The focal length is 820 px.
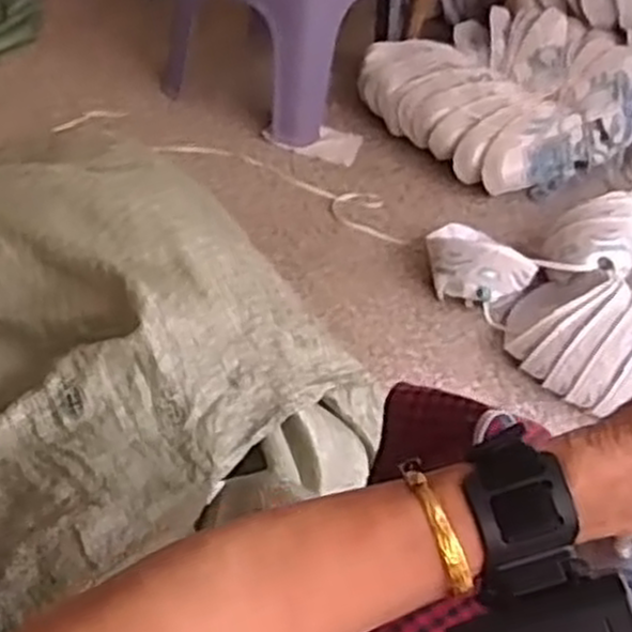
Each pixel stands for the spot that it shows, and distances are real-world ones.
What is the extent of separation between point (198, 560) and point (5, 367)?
21.28 inches

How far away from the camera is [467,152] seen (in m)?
1.54

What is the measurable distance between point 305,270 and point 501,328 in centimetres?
32.8

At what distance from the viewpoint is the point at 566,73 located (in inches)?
64.92

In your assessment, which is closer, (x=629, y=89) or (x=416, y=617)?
(x=416, y=617)

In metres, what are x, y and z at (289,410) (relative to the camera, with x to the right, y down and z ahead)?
(-0.029, 0.100, 0.853)

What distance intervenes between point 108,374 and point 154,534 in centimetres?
17.5

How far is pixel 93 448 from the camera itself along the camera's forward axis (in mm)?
644

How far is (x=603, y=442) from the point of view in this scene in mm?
317

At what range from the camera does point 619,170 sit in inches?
65.58

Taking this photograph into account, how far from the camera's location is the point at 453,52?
5.837 ft

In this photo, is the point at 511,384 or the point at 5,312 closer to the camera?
the point at 5,312

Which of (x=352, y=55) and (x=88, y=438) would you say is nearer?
(x=88, y=438)

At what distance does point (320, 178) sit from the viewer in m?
1.62

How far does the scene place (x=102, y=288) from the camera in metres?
0.76

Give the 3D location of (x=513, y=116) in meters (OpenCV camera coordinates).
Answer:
(0.340, -0.339, 1.579)

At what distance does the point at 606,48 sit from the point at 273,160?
666 millimetres

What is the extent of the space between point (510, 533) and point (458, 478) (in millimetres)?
28

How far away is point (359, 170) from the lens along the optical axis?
65.18 inches

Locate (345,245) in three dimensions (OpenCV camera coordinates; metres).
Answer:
(0.046, -0.113, 1.465)

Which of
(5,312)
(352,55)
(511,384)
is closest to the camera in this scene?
(5,312)

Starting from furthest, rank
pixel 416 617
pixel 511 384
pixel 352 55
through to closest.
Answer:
pixel 352 55
pixel 511 384
pixel 416 617

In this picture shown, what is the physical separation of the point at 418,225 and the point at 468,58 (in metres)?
0.42
